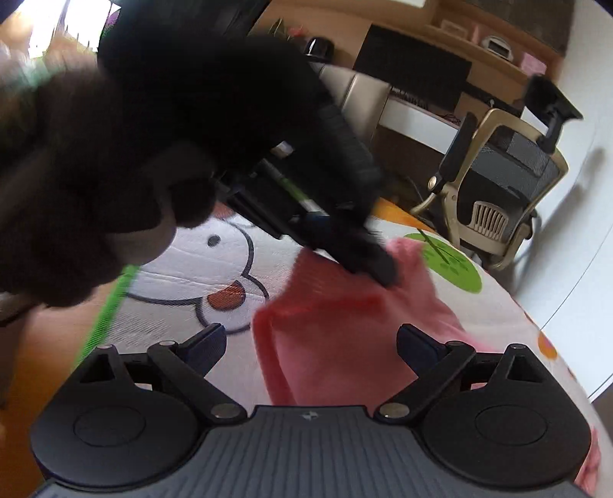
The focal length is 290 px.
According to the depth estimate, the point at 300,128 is 9.6 cm from the camera.
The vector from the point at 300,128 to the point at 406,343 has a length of 9.6 cm.
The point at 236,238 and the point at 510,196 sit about 108.9 cm from each other.
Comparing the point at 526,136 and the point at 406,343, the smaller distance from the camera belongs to the point at 406,343.
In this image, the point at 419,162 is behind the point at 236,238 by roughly 119.5 cm.
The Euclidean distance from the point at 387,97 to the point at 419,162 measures 42.2 cm.
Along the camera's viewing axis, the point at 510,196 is 90.6 cm out.
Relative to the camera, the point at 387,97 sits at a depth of 125.8 cm.
